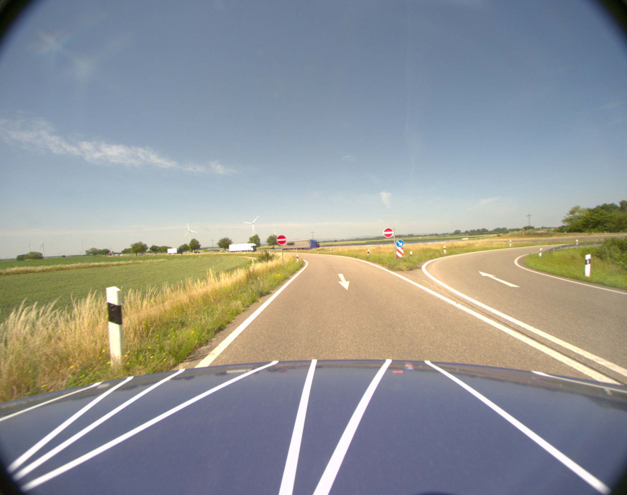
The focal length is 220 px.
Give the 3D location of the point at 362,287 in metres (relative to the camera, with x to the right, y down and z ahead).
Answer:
(1.96, 1.54, 8.99)

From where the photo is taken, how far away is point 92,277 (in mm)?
27561

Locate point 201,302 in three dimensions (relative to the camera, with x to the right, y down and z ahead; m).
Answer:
(-3.47, 1.62, 6.74)

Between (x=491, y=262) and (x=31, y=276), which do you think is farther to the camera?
(x=31, y=276)

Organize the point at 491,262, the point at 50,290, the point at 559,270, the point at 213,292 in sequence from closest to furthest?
the point at 213,292, the point at 559,270, the point at 491,262, the point at 50,290

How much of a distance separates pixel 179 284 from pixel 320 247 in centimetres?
5259

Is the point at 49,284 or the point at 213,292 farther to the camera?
the point at 49,284

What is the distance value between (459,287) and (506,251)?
30.8m

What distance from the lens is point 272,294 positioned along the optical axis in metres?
8.51

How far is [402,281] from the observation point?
395 inches

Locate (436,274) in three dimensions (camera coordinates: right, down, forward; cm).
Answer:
(649, 134, 1176)

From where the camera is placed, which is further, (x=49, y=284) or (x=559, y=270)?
(x=49, y=284)

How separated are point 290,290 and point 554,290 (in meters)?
9.59

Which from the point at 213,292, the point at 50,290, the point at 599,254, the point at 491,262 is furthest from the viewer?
the point at 599,254

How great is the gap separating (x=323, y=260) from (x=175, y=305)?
2426 cm

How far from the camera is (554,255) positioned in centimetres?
2200

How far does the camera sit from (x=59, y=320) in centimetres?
1108

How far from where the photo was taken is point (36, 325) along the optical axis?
34.6 feet

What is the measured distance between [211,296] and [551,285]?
511 inches

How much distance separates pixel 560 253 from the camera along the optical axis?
23907 millimetres

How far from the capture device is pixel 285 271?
16.3 metres

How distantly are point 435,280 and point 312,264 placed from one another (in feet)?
50.8

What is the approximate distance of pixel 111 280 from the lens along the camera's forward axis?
972 inches
